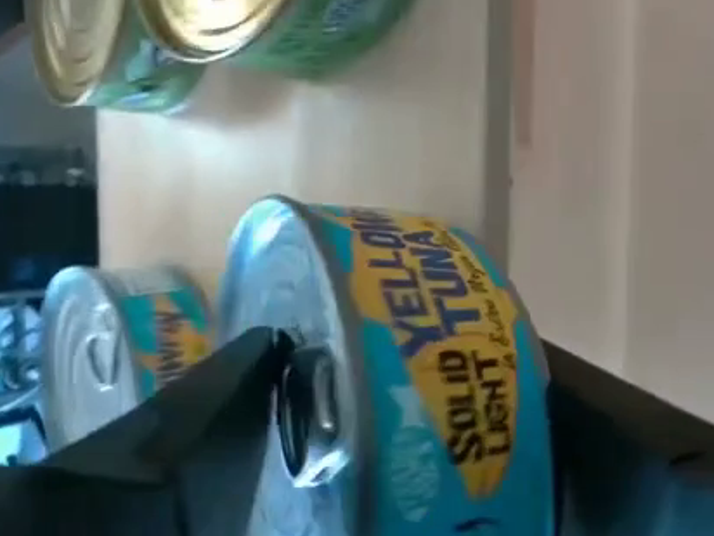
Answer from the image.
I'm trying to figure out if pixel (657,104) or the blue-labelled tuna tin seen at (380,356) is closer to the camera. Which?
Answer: The blue-labelled tuna tin seen at (380,356)
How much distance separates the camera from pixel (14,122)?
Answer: 351.3 cm
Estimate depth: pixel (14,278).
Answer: 253.9 cm
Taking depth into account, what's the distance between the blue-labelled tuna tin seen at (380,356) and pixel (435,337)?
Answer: 0.9 cm
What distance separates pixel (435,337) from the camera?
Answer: 7.7 cm
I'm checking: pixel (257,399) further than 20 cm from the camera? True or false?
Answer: False
